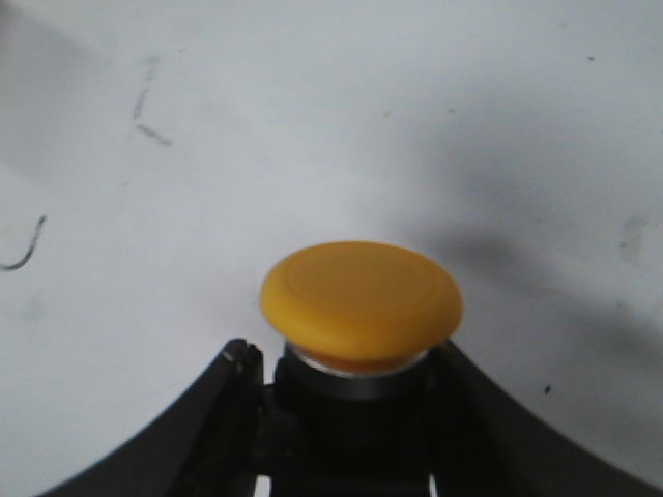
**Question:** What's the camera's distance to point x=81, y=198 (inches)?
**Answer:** 8.6 in

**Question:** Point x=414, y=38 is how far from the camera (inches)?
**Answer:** 6.9 in

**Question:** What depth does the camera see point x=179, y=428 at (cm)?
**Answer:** 7.7 cm

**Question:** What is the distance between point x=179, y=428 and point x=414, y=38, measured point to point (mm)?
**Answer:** 146 mm

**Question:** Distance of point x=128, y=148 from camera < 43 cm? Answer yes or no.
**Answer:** yes

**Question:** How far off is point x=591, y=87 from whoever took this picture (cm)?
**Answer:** 16.3 cm

